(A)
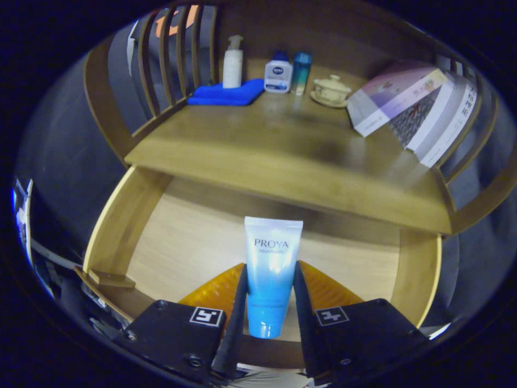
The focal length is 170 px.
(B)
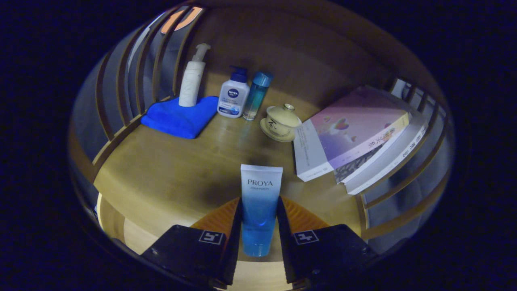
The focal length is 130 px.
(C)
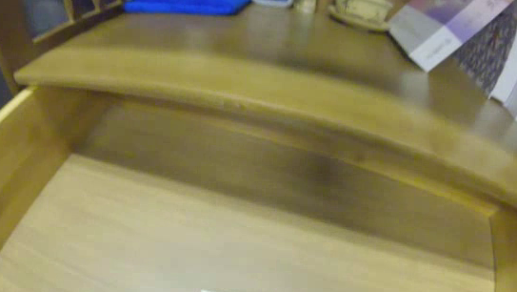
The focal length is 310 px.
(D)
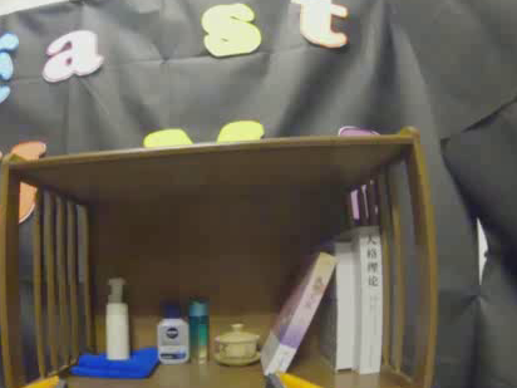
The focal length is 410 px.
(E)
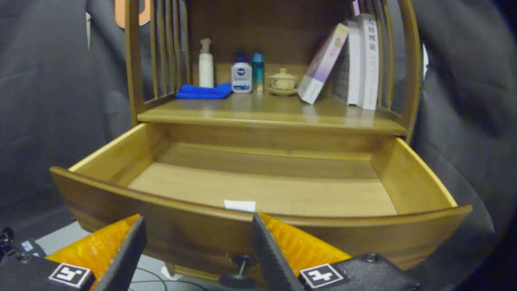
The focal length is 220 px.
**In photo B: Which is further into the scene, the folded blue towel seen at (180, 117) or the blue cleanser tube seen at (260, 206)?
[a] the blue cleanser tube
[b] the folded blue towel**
b

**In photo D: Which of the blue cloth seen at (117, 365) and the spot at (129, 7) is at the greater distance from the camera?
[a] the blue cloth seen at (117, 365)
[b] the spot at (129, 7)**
b

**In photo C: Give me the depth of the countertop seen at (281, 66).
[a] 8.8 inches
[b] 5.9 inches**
a

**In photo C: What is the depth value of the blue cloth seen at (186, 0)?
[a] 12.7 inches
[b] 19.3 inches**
a

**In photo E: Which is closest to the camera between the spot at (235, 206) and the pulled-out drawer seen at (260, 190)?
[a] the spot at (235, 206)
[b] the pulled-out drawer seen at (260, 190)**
a

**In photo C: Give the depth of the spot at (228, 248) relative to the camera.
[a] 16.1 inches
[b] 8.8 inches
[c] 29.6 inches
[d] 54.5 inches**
b

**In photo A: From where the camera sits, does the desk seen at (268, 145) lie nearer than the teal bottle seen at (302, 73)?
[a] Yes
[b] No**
a

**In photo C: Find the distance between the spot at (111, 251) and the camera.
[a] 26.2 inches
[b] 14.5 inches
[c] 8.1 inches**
c

